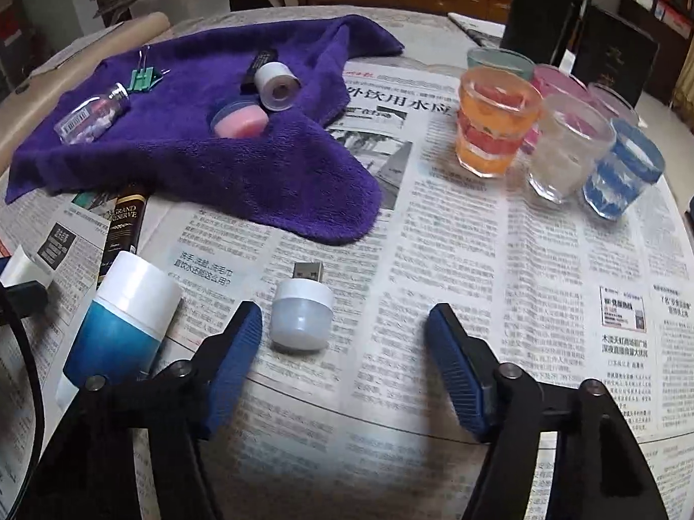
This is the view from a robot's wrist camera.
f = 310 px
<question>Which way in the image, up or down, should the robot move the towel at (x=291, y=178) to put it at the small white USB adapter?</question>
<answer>down</answer>
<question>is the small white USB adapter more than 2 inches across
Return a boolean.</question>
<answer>false</answer>
